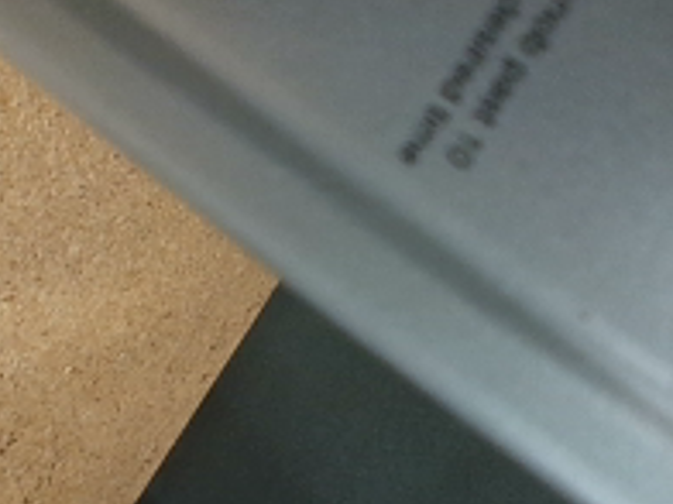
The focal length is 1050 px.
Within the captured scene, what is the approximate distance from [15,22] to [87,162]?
0.23 meters

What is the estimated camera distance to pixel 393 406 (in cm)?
45.1

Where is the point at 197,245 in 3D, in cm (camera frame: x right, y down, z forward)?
(-5.1, -0.2, 38.2)

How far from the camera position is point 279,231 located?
0.07m

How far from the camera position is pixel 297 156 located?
2.59 inches

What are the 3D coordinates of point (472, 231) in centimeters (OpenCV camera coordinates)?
(0.8, -0.1, 6.3)

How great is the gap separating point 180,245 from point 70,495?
0.14m

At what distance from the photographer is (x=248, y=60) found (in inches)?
2.60

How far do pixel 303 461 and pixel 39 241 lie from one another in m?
0.21

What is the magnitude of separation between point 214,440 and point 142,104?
43.6 cm

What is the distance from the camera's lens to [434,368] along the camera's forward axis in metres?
0.07

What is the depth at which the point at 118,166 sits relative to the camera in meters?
0.31

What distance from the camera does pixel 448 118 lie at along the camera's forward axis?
6.2 cm

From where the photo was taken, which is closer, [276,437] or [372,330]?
[372,330]

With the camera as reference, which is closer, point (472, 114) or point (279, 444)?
point (472, 114)

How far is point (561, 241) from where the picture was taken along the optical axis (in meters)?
0.06

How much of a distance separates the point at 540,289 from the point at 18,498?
14.77 inches

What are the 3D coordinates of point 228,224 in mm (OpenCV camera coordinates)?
(-7, -2, 69)

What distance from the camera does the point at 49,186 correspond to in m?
0.29

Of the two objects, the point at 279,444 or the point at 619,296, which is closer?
the point at 619,296

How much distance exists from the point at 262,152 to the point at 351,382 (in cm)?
39.9
